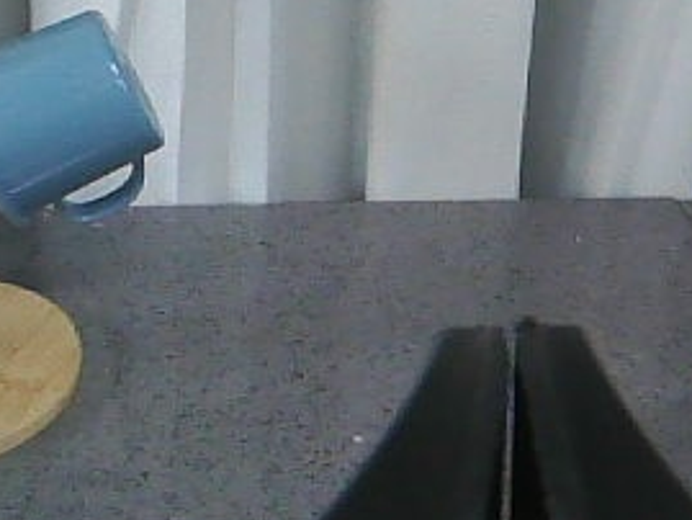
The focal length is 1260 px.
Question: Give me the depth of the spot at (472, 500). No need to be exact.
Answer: About 3 inches.

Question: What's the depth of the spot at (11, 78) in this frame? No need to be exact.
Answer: About 20 inches.

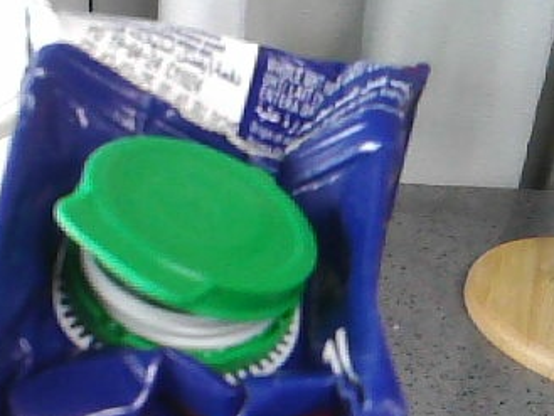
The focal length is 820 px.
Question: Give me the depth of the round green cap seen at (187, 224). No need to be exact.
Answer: About 3 inches.

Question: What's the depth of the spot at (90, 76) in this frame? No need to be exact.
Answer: About 4 inches.

